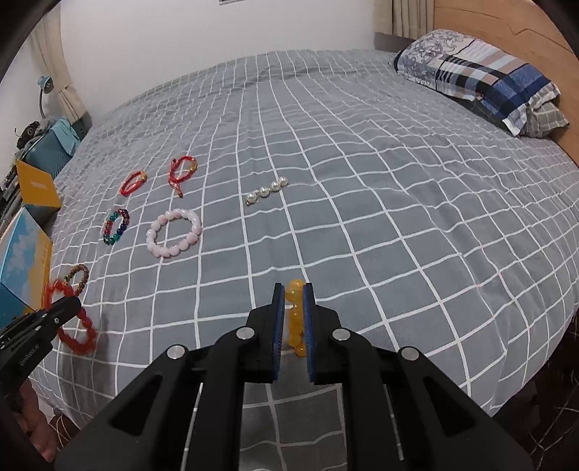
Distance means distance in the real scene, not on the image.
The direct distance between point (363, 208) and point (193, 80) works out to 1.047 meters.
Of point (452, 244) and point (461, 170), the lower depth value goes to point (452, 244).
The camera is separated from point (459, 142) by 0.281 meters.
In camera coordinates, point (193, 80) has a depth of 0.777 meters.
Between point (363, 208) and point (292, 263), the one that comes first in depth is point (292, 263).
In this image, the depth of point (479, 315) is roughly 0.130 meters.
